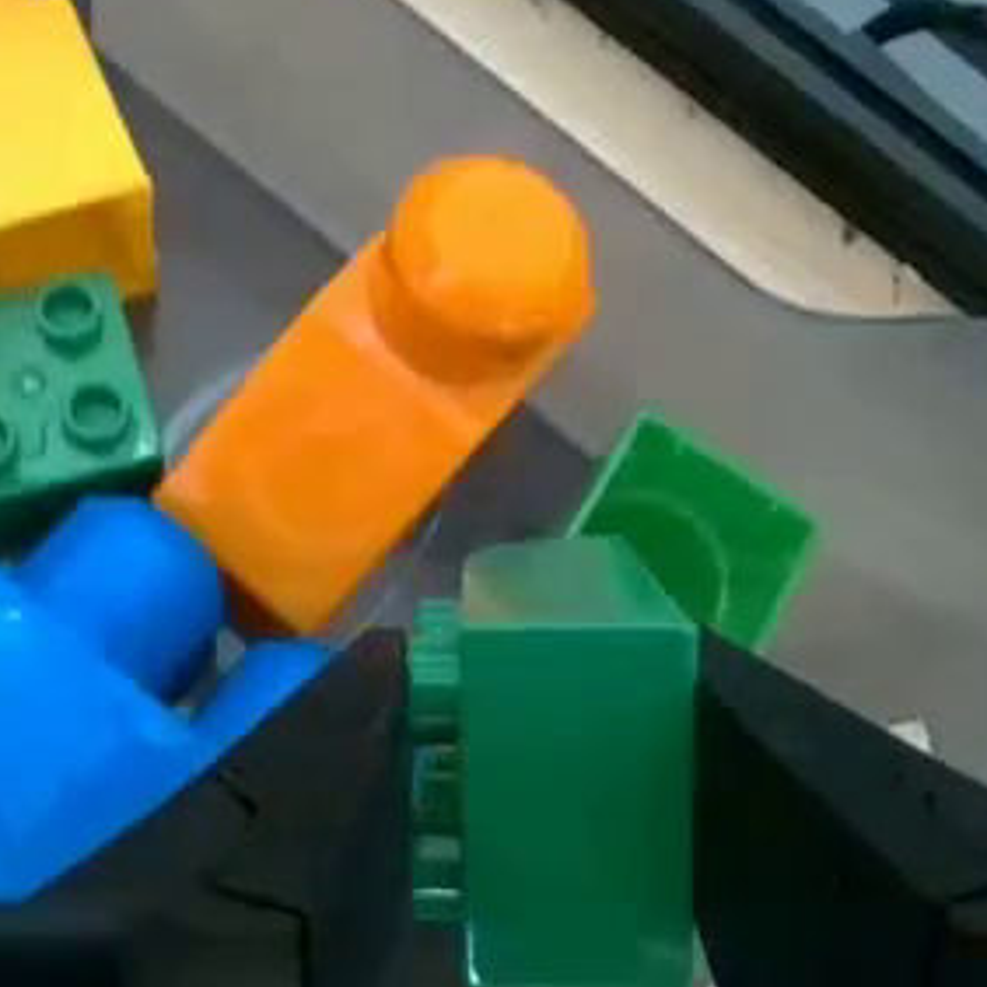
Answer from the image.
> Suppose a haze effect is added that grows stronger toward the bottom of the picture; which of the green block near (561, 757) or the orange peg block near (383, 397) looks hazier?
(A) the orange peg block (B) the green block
B
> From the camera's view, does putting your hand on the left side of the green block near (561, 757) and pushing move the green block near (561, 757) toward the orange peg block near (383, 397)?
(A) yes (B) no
B
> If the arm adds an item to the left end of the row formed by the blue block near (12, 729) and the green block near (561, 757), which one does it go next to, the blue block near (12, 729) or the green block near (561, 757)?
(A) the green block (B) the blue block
B
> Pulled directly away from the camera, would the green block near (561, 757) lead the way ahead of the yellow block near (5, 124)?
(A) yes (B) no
B
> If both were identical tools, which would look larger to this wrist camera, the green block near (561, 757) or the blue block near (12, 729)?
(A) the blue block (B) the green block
B
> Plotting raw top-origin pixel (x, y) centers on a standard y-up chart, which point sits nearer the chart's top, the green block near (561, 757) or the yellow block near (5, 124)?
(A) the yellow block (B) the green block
B
